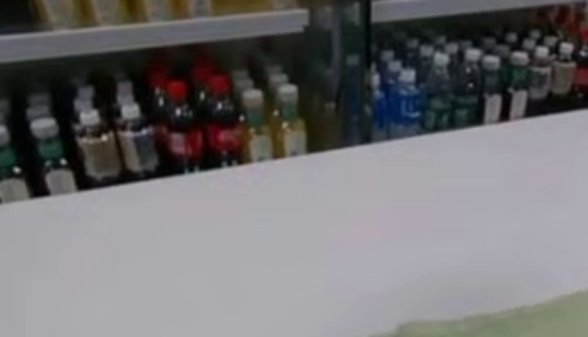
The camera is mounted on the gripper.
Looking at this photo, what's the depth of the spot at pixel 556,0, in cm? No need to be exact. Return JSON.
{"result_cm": 124}
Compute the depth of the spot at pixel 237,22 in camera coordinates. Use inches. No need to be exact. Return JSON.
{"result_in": 41}
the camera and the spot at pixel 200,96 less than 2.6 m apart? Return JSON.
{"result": true}
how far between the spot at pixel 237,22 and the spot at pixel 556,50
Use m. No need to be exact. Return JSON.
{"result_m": 0.80}
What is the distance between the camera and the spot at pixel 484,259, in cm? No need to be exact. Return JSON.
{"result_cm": 28}
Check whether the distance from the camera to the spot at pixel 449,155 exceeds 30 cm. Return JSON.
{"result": true}
